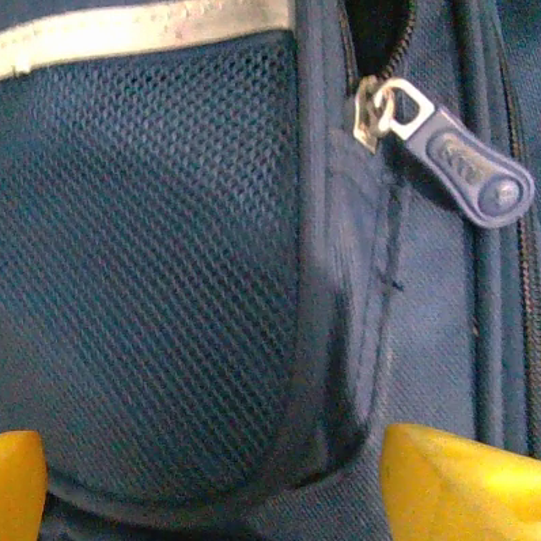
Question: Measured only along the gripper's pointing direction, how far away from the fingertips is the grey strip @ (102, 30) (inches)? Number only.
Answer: 1.9

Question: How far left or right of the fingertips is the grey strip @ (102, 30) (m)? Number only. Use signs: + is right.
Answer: -0.022

